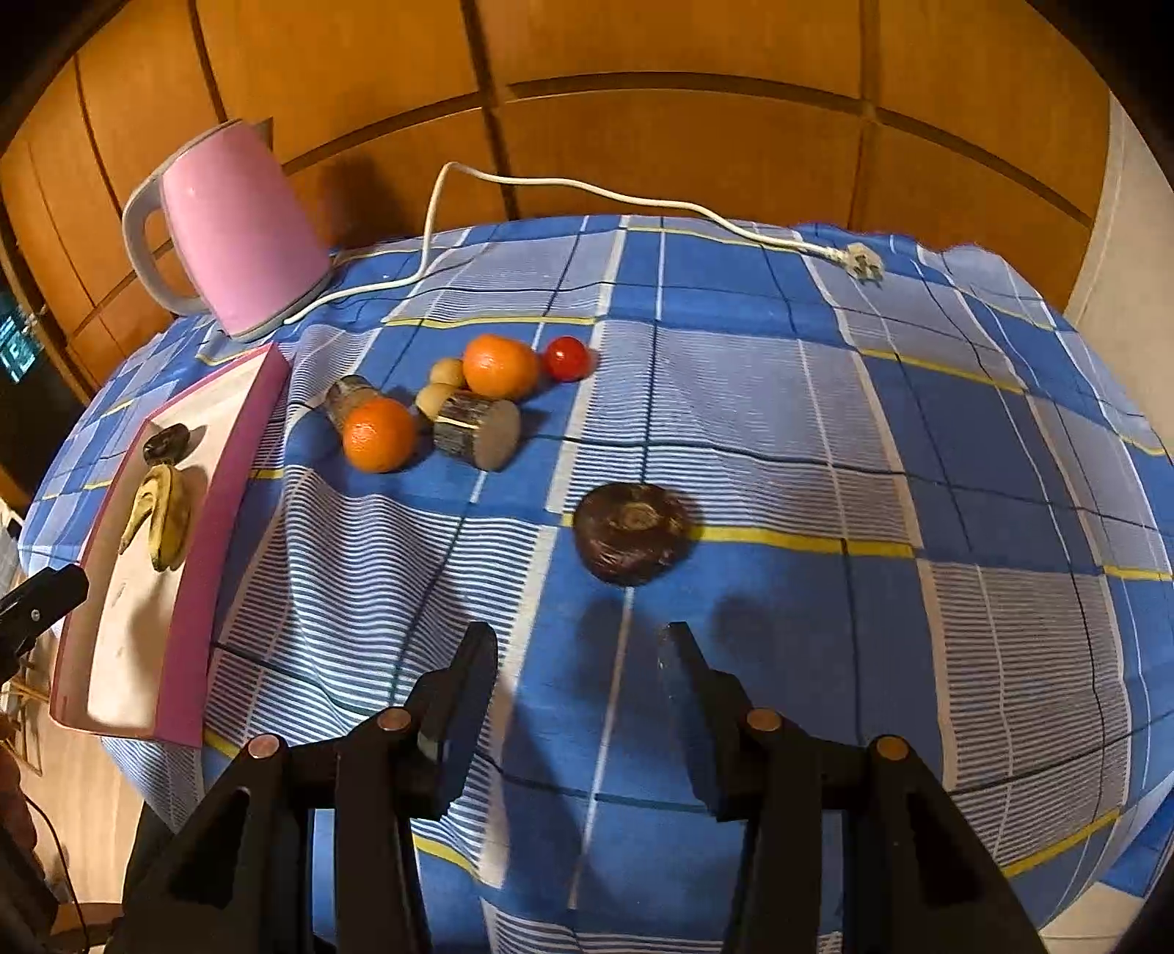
**Question:** The red tomato at pixel (569, 359) vs the dark wrinkled fruit at pixel (629, 528), which is nearer the lens?
**Answer:** dark wrinkled fruit

**Question:** The dark wrinkled fruit at pixel (629, 528) — how wide is it in reality? Report lengths in centimetres. Round it. Leave out the unit.
**Answer:** 4

**Question:** Can you estimate how far the dark wrinkled fruit at pixel (629, 528) is from the red tomato at pixel (569, 359)? Report lengths in centimetres. Round it. Leave out the unit.
**Answer:** 12

